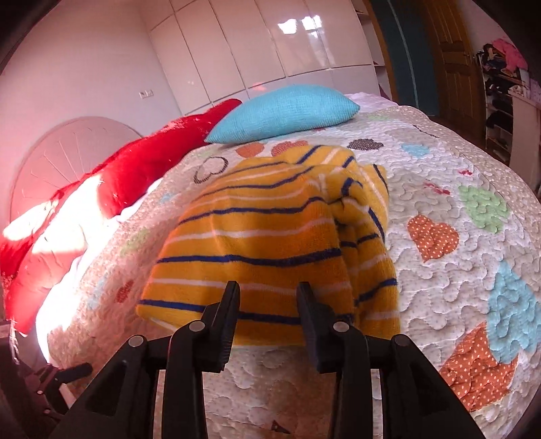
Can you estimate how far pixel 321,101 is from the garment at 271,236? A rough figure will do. It comes to 18 inches.
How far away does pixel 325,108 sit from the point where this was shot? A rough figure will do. I'd estimate 17 inches.
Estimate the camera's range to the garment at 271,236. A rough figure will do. Somewhere near 6 inches.
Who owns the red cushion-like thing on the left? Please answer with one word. Unknown
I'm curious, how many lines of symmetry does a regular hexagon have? A regular hexagon has six lines of symmetry.
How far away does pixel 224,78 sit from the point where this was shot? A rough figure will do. About 66 inches from the camera.
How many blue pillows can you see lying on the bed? Just one
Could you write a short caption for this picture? A gripper reaches toward a folded striped cloth lying on a bed with a heart-patterned cover.
